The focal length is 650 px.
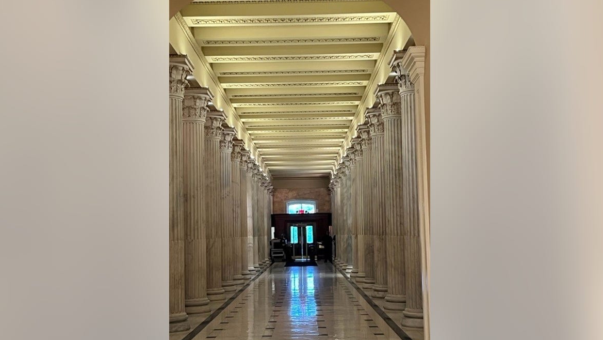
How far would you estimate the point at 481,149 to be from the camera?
118 inches

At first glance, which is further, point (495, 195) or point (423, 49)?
point (423, 49)

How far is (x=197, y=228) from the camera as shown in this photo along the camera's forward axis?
14132 millimetres

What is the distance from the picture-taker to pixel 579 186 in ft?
7.01

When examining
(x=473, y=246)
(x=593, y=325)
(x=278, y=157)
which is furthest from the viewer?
(x=278, y=157)

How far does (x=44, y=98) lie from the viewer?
259 centimetres

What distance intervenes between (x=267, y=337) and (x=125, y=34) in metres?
7.70

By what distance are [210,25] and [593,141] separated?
12.5m

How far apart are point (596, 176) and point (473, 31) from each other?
1.29 meters

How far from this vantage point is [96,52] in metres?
3.10

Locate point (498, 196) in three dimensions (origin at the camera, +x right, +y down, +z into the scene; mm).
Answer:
(841, 113, 2774)

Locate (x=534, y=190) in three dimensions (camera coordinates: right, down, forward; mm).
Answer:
(873, 78, 2442)

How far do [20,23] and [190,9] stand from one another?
11.0 metres

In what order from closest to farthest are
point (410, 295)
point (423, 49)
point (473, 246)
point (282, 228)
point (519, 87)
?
point (519, 87) → point (473, 246) → point (423, 49) → point (410, 295) → point (282, 228)

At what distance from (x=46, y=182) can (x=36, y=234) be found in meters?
0.22

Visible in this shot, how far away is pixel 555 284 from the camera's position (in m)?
2.29

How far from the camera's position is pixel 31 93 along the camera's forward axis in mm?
2500

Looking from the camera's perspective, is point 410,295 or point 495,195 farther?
point 410,295

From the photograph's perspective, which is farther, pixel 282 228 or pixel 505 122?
pixel 282 228

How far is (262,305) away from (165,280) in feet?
37.7

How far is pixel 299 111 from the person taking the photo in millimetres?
23410

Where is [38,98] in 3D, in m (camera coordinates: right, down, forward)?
(-1.03, -0.28, 2.55)

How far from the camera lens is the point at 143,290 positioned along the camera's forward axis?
3.76 metres
